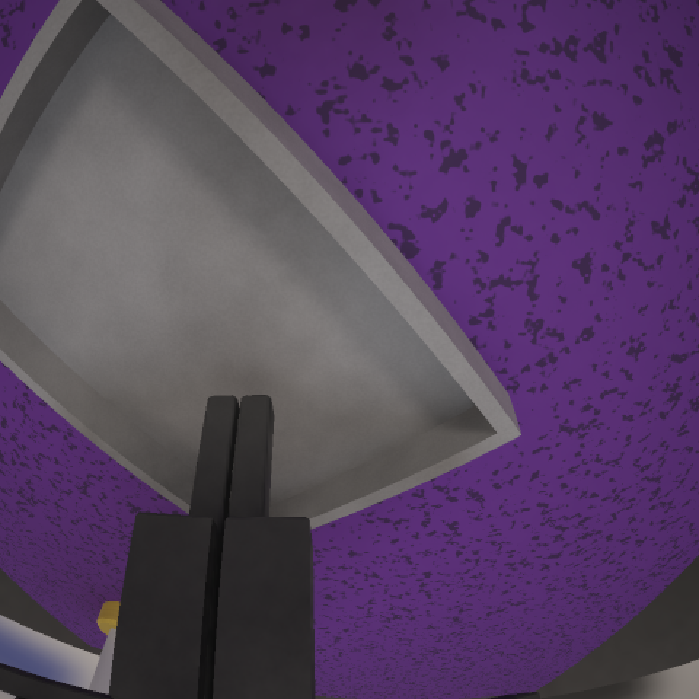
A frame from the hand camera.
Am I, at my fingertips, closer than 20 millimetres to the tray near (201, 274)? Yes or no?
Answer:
no
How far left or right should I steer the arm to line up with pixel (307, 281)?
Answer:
20 millimetres to the right
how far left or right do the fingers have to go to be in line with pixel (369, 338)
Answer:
37 millimetres to the right
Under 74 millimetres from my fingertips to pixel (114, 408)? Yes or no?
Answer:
yes
